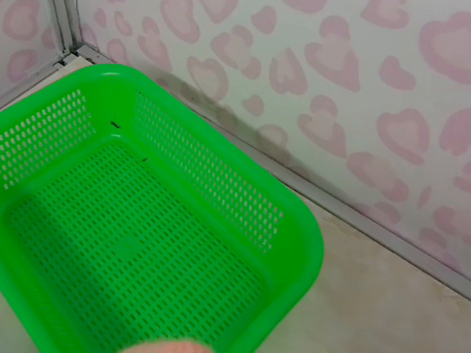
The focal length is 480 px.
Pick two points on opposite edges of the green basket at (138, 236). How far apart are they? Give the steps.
Physical size ≈ 26.2 cm
Opposite edges: (11, 307), (247, 156)
Apparent size = √((247 − 11)² + (307 − 156)²) = 280 px
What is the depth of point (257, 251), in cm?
53.4
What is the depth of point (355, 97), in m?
0.529
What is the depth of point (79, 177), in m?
0.622
